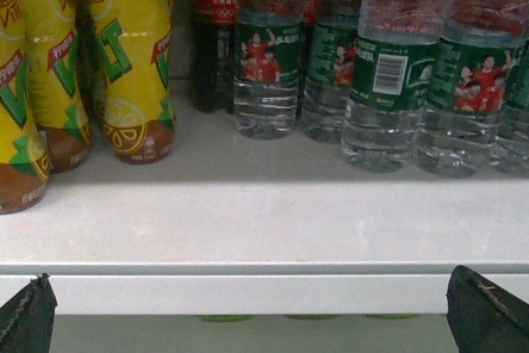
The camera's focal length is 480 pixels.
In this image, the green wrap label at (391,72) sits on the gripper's right.
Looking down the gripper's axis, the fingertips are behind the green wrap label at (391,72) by 12 inches.
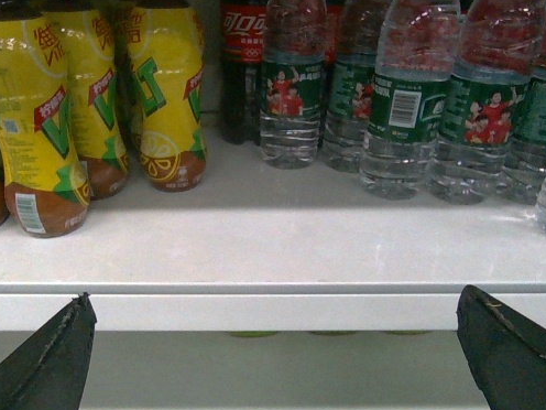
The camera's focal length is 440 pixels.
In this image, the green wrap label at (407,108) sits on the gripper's right.
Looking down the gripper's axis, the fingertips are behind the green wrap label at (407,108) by 12 inches.
